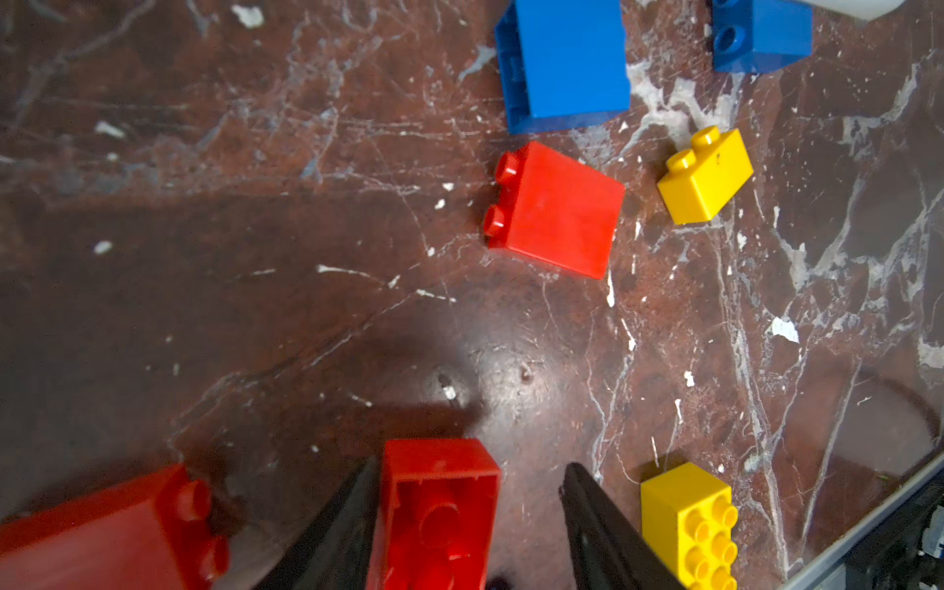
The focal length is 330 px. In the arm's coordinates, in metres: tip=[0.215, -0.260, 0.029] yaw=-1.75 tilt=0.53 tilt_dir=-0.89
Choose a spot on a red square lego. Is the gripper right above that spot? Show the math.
Red square lego: at (552, 220)
Going straight down, the gripper lands at: (465, 482)
Offset right in the picture ≈ 0.030 m
Offset up in the picture ≈ 0.071 m
Picture right, in the arm's axes = (cos(yaw), sin(yaw)) = (cos(-1.75), sin(-1.75)) = (-0.178, -0.984)
Picture up, in the arm's axes = (-sin(yaw), cos(yaw)) = (0.984, -0.178)
Move = offset right × picture right + offset up × picture up = 0.030 × (-0.178, -0.984) + 0.071 × (0.984, -0.178) = (0.065, -0.042) m
New position = tip + move = (0.215, -0.260) + (0.065, -0.042) = (0.280, -0.302) m
Distance to move = √(0.065² + (-0.042)²) = 0.077 m
Lined up (within 0.02 m)? 0.077 ≥ 0.02, so no
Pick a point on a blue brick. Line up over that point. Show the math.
Blue brick: at (558, 40)
Going straight down, the gripper lands at: (465, 482)
Offset right in the picture ≈ 0.030 m
Offset up in the picture ≈ 0.121 m
Picture right, in the arm's axes = (cos(yaw), sin(yaw)) = (cos(-1.75), sin(-1.75)) = (-0.178, -0.984)
Picture up, in the arm's axes = (-sin(yaw), cos(yaw)) = (0.984, -0.178)
Move = offset right × picture right + offset up × picture up = 0.030 × (-0.178, -0.984) + 0.121 × (0.984, -0.178) = (0.114, -0.051) m
New position = tip + move = (0.215, -0.260) + (0.114, -0.051) = (0.329, -0.311) m
Distance to move = √(0.114² + (-0.051)²) = 0.125 m
Lined up to begin with (within 0.02 m)? 0.125 ≥ 0.02, so no
